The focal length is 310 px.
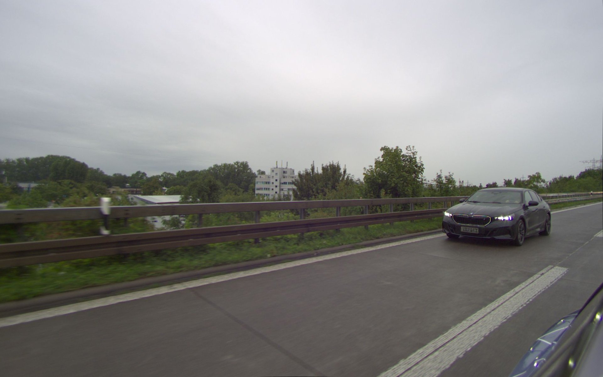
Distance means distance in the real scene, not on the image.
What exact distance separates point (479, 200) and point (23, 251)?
430 inches

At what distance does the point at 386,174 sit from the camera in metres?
17.8

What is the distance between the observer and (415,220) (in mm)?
11327

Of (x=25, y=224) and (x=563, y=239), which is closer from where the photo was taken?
(x=25, y=224)

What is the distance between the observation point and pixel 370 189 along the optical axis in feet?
60.6

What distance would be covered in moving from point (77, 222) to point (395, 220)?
818 cm

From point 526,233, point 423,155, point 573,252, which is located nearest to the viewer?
point 573,252

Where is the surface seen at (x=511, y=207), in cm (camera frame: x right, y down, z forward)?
(566, 58, 825)

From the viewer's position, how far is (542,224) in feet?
31.4

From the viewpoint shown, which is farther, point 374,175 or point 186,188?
point 186,188

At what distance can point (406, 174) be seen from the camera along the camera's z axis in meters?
17.7

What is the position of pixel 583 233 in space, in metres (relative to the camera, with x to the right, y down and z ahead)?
(9.18, 1.51, 10.01)

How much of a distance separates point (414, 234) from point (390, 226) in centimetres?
78

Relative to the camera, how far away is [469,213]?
8555 mm

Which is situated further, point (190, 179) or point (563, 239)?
point (190, 179)

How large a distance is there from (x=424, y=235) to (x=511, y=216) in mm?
2385

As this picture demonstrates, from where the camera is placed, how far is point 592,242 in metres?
8.43

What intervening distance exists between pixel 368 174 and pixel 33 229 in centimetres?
1617

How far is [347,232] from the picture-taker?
29.5 ft

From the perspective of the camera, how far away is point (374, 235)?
345 inches

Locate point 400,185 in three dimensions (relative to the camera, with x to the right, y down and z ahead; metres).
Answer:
(5.77, 0.01, 17.52)

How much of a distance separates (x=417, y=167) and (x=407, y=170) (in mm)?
826

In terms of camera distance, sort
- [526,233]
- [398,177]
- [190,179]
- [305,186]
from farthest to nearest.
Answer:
1. [190,179]
2. [305,186]
3. [398,177]
4. [526,233]
